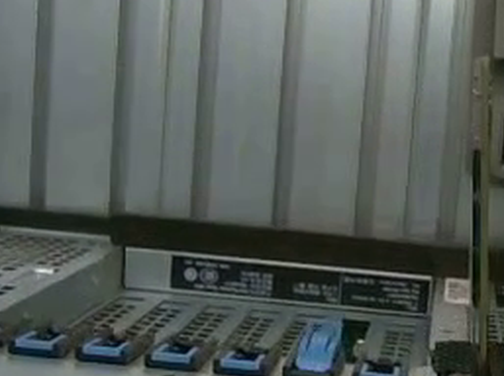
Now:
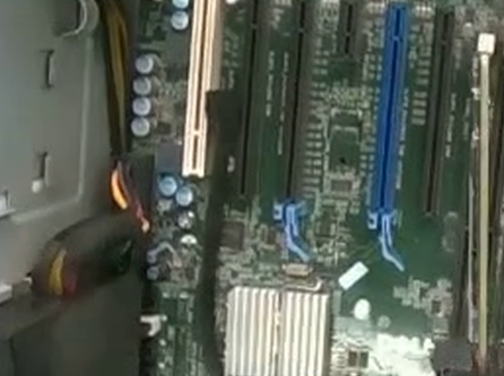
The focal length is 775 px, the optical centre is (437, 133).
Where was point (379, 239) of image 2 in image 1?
out of view
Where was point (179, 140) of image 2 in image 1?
out of view
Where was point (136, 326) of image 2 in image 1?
out of view
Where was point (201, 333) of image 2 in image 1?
out of view
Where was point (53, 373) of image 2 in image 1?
out of view
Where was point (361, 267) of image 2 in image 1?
out of view
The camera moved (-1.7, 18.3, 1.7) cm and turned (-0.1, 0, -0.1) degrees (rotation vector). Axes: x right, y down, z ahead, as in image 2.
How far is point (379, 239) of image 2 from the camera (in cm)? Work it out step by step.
Match in image 1: out of view, so can't triangulate
Estimated depth ~ 34.2 cm
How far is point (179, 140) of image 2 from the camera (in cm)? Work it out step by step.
Match in image 1: out of view, so can't triangulate
Estimated depth ~ 34.4 cm
